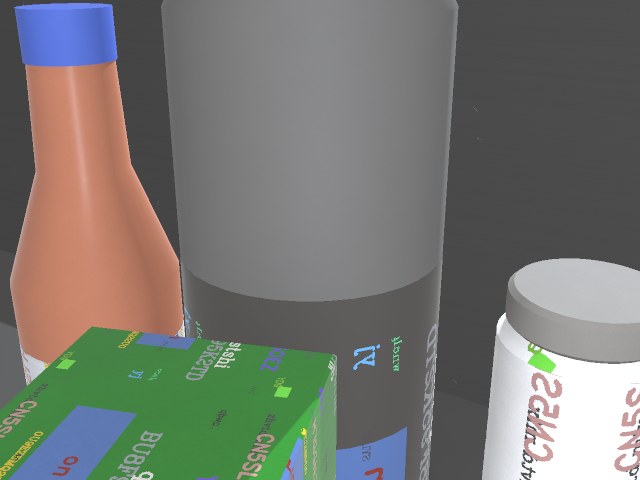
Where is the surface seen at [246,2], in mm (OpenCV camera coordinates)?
(-18, -59, 183)

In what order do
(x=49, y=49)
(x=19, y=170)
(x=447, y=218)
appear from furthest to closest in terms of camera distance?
1. (x=19, y=170)
2. (x=447, y=218)
3. (x=49, y=49)

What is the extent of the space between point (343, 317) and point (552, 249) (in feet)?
1.481

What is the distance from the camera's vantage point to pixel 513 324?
0.856 feet

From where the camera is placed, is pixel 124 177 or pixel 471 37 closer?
pixel 124 177

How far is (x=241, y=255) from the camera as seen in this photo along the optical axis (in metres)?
0.208

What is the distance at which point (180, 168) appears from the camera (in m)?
0.217

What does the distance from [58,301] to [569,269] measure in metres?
0.184

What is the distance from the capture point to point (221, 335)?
223 mm

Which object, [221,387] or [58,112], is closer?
[221,387]

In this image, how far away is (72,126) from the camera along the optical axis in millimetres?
237

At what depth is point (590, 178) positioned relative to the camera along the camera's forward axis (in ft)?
1.919

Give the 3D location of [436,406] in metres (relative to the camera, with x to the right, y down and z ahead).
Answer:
(0.068, 0.097, 0.429)

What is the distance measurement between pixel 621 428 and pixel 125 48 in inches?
27.84

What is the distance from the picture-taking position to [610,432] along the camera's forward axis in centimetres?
24.7

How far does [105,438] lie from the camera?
0.143 meters

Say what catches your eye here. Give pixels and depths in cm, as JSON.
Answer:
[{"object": "bottle", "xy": [84, 197], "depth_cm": 24.3}]
